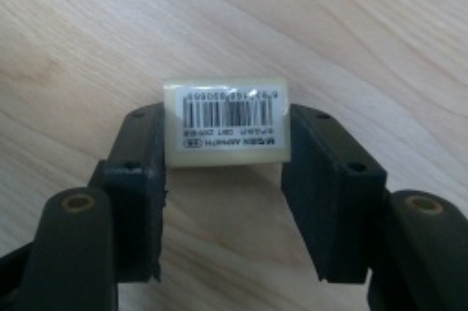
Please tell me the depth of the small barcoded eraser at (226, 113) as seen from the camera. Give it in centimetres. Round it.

11

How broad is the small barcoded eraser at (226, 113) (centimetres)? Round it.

3

